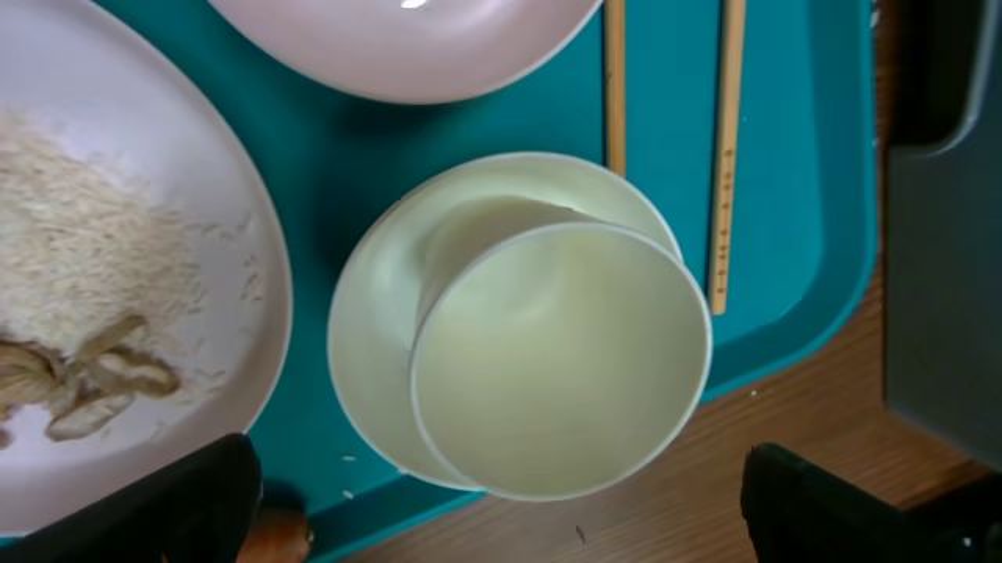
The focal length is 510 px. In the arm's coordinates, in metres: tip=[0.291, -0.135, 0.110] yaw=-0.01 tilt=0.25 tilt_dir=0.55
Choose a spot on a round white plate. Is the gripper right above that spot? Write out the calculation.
Round white plate: pixel (88, 80)
Spot straight below the gripper: (439, 279)
Error right in the image ≈ -0.105 m
Error up in the image ≈ 0.070 m
Image right, in the arm's axes = (cos(yaw), sin(yaw)) = (cos(-0.01), sin(-0.01)) = (1.000, -0.010)
Image up, in the arm's axes = (-sin(yaw), cos(yaw)) = (0.010, 1.000)
Move = error right × image right + error up × image up = -0.105 × (1.000, -0.010) + 0.070 × (0.010, 1.000) = (-0.104, 0.071) m
Target = tip + move = (0.291, -0.135) + (-0.104, 0.071) = (0.187, -0.064) m
Length of the move = √((-0.104)² + 0.071²) = 0.126 m
Lined up (within 0.02 m)? 0.126 ≥ 0.02, so no
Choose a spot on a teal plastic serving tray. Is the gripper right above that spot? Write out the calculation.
Teal plastic serving tray: pixel (346, 149)
Spot straight below the gripper: (439, 279)
Error right in the image ≈ -0.031 m
Error up in the image ≈ 0.050 m
Image right, in the arm's axes = (cos(yaw), sin(yaw)) = (cos(-0.01), sin(-0.01)) = (1.000, -0.010)
Image up, in the arm's axes = (-sin(yaw), cos(yaw)) = (0.010, 1.000)
Move = error right × image right + error up × image up = -0.031 × (1.000, -0.010) + 0.050 × (0.010, 1.000) = (-0.030, 0.050) m
Target = tip + move = (0.291, -0.135) + (-0.030, 0.050) = (0.261, -0.085) m
Length of the move = √((-0.030)² + 0.050²) = 0.058 m
Lined up (within 0.02 m)? 0.058 ≥ 0.02, so no
